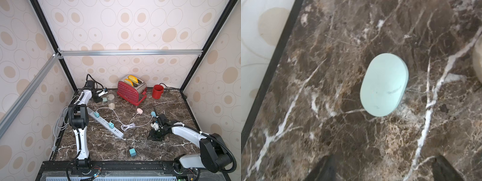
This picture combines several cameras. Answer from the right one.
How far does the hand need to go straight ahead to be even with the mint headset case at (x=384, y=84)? 68 millimeters
